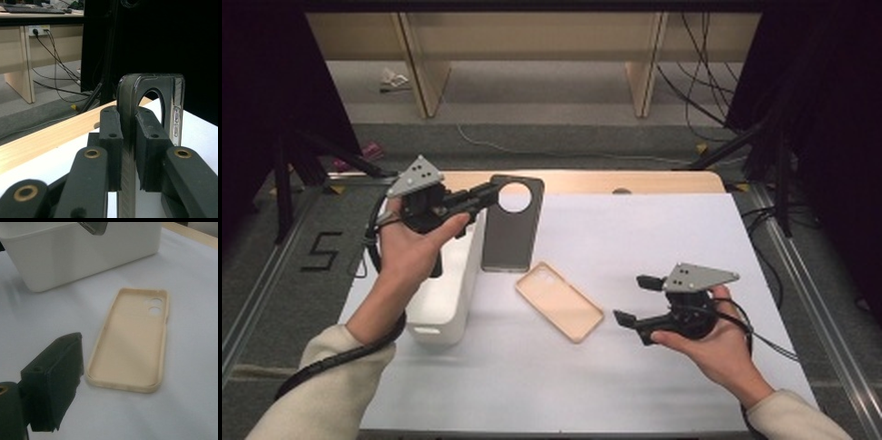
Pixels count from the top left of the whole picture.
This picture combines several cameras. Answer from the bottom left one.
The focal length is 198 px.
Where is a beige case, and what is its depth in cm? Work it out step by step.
Pixel: (132, 342)
Endpoints: (99, 334), (165, 343)
Apparent span = √((165 - 99)² + (343 - 334)²) = 67 px
Real span ≈ 8.4 cm
Distance = focal length · real span / apparent span = 198 · 8.4 / 67 = 24.8 cm
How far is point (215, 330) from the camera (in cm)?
25.6
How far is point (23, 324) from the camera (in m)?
0.279
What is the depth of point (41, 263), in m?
0.296
